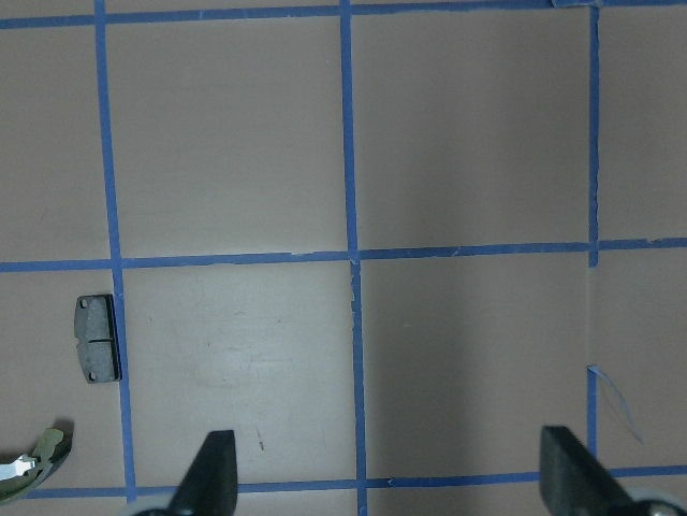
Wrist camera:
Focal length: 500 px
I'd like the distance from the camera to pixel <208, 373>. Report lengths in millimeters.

510 millimeters

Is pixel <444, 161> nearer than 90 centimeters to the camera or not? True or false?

True

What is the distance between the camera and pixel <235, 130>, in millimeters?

492 millimeters

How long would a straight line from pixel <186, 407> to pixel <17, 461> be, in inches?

6.6 inches

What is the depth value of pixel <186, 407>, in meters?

0.513 meters

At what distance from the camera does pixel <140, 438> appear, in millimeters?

515 millimeters

